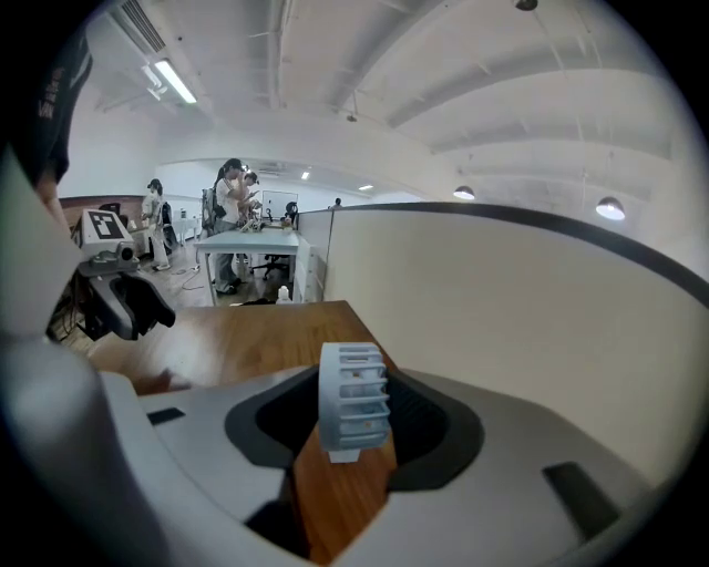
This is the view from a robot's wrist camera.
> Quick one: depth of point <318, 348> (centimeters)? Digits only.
28.7
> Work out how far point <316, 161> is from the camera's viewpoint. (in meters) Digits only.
3.024
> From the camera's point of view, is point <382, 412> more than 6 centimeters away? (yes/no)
Yes.
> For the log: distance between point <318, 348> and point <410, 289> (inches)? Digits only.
7.5
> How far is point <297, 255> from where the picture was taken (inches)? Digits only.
34.8
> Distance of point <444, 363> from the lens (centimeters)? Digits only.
18.5
